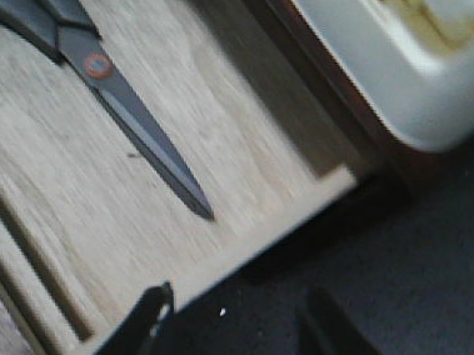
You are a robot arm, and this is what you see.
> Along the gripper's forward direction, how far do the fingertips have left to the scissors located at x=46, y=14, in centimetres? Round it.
~17 cm
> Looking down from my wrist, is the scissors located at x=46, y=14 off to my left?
Yes
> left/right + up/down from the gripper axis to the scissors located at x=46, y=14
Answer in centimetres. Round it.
Left by 9 cm / up by 4 cm
